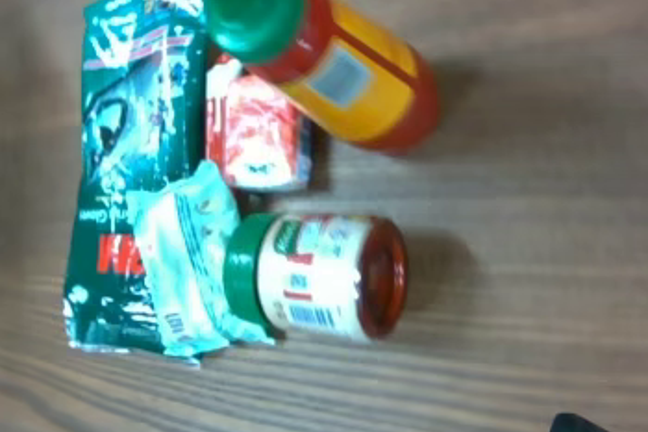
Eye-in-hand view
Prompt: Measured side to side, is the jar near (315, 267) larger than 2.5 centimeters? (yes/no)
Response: yes

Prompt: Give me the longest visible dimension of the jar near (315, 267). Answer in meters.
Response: 0.098 meters

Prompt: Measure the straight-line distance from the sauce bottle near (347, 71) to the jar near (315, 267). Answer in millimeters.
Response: 96 millimeters

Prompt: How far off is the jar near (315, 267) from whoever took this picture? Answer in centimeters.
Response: 29.8 centimeters

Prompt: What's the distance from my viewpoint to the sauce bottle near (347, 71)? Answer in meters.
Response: 0.260 meters

